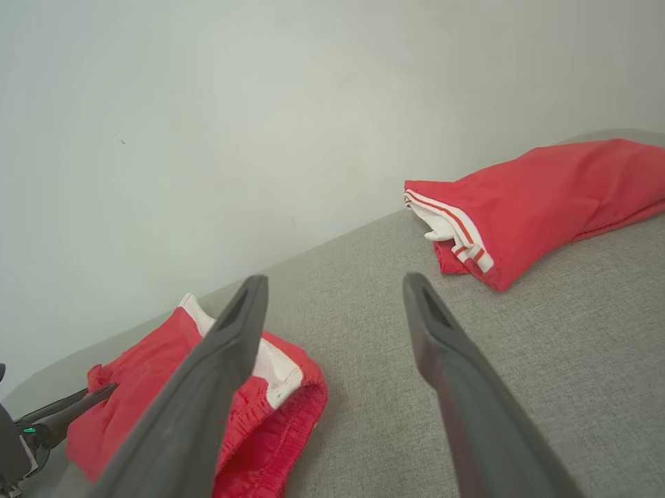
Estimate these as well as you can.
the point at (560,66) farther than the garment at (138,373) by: 6.9 inches.
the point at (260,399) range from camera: 7.1 inches.
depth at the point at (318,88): 21.7 inches.
